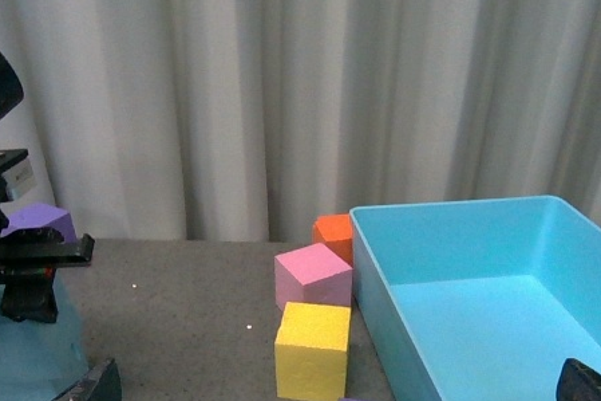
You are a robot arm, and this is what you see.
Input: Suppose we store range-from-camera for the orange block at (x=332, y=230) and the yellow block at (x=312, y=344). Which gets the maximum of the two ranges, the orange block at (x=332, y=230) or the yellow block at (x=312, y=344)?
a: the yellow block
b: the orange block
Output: b
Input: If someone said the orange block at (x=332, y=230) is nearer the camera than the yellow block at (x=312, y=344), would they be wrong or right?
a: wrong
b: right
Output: a
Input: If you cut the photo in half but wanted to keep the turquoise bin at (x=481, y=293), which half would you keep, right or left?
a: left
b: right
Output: b
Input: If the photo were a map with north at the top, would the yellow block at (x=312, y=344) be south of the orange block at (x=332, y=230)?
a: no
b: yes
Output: b
